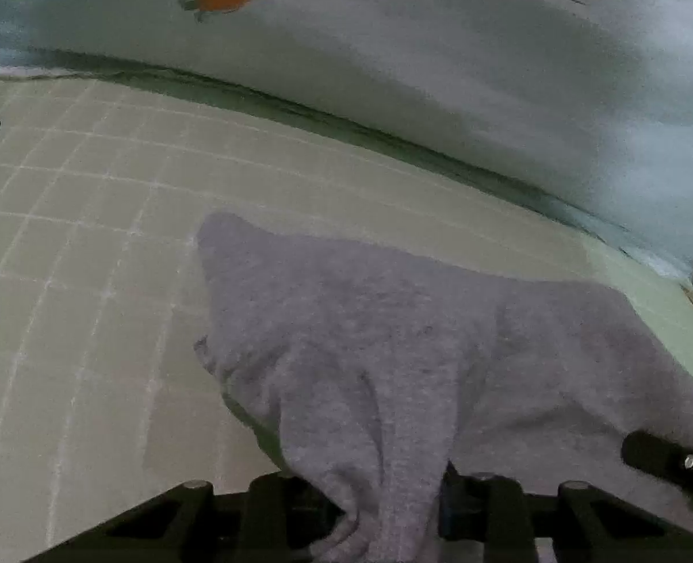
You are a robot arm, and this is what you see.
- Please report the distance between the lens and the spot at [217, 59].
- I'd say 0.33 meters.
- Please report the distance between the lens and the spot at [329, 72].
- I'd say 0.34 meters.
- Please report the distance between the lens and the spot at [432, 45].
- I'd say 0.32 meters.
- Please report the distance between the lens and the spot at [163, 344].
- I'd say 0.20 meters.
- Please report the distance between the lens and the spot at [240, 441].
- I'd say 0.18 meters.
